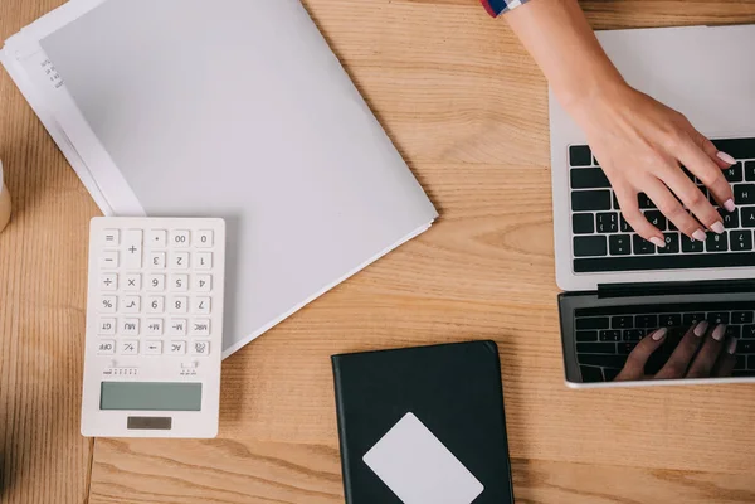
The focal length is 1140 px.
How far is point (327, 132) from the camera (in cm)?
97.5
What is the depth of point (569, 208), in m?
0.970
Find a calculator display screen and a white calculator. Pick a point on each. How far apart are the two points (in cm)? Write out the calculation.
Calculator display screen: pixel (150, 396), depth ≈ 94.5 cm
White calculator: pixel (152, 328), depth ≈ 94.8 cm
Gap in the image plane ≈ 5.6 cm
Depth gap = 94.8 - 94.5 = 0.3 cm
Distance = √(gap in the image plane² + depth gap²) = √(5.6² + 0.3²) = 5.6 cm
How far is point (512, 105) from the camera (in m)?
0.991
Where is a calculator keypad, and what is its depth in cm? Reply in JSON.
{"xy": [156, 292], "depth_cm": 95.0}
